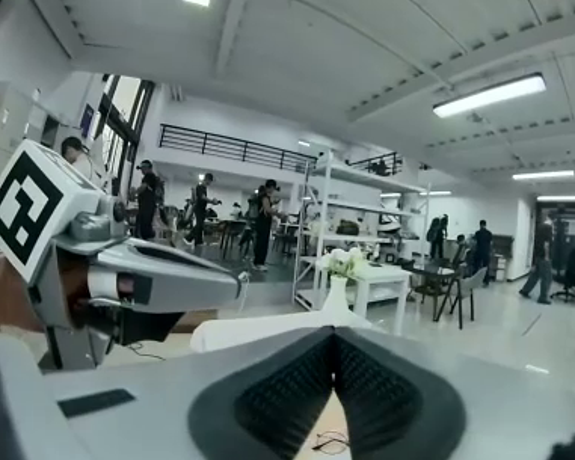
1. How much distance separates the camera from point x=424, y=12 in cm?
About 112.2 cm.
2. depth from camera for point x=519, y=128
Answer in cm.
210.1 cm from the camera.
3. Find the distance between point x=438, y=251 and the camera. Answer in cm.
Roughly 413.3 cm.
4. I'd like to know the distance between point x=519, y=128 and point x=305, y=392. Answer in cm.
Straight line: 431.9 cm.
5. How far is point x=305, y=392 from where the picture was taken in cm?
8.2 cm or so.
6. am i right that point x=412, y=142 is further from camera than point x=480, y=39
Return a boolean.
True
